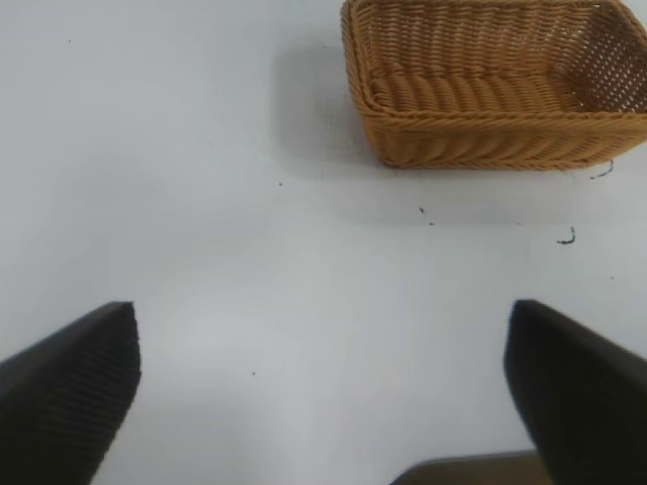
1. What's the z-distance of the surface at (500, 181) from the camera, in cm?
44.6
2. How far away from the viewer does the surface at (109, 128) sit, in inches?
18.3
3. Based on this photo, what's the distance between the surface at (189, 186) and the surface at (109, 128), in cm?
10.2
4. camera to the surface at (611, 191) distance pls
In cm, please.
44.6
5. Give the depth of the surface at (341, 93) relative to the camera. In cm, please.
51.1
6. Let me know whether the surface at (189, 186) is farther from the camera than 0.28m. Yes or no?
yes
